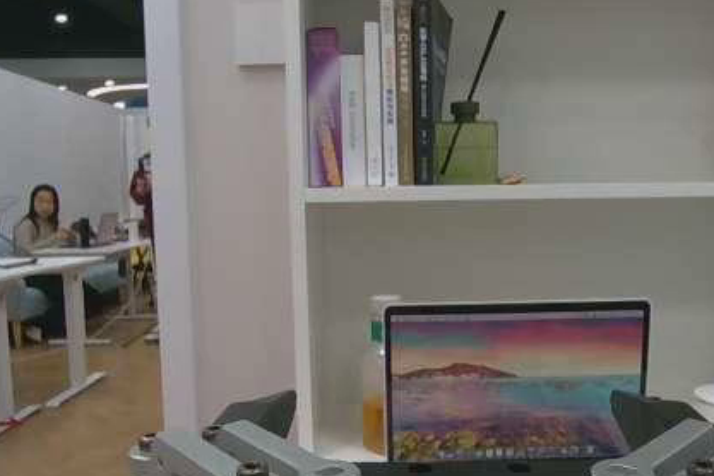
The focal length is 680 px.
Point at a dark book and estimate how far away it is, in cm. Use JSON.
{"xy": [430, 17], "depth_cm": 86.3}
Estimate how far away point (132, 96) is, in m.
5.89
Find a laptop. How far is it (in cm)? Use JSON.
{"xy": [492, 380], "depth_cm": 76.0}
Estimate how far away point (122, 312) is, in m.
5.67
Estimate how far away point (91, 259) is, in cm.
379.1
